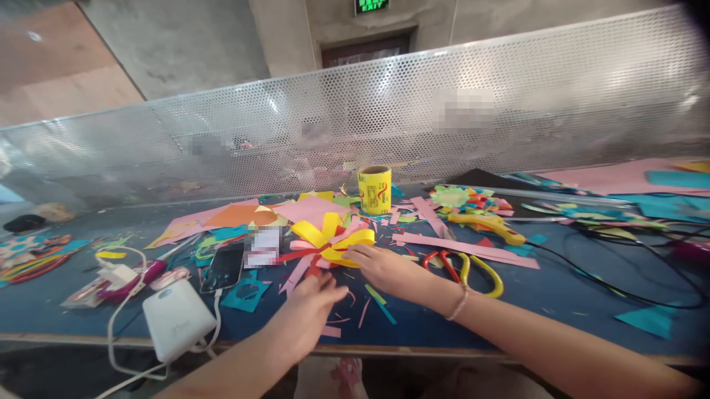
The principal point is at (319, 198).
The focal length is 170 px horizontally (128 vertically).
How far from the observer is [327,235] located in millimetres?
402

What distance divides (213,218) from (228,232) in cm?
15.8

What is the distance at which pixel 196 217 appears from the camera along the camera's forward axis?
2.201 ft

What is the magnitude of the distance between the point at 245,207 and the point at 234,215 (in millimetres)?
71

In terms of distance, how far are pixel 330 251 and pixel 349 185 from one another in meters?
0.506

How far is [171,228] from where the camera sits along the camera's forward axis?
61.8cm

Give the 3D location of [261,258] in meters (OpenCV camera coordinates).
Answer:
(-0.131, 0.179, 0.393)

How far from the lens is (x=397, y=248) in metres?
0.374

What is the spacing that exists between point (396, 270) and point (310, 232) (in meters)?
0.210

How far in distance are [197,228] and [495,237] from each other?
0.808 meters

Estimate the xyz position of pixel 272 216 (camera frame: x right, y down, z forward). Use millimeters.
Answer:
(-157, 78, 574)

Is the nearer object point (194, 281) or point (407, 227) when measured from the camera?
point (194, 281)

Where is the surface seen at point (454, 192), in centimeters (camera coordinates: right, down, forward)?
(38.1, -2.5, 48.9)

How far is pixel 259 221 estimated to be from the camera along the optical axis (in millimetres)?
565

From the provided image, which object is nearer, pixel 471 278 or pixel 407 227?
pixel 471 278

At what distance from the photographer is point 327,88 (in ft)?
8.366

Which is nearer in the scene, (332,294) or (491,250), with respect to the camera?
(332,294)

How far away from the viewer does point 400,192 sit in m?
0.622

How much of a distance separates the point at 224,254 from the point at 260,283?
0.149 metres

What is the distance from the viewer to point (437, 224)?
0.431 meters

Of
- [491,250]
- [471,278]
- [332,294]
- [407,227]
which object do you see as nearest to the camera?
[332,294]

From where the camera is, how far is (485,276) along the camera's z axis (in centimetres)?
28.9

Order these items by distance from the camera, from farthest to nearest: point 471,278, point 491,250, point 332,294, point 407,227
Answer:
point 407,227 > point 491,250 > point 471,278 > point 332,294
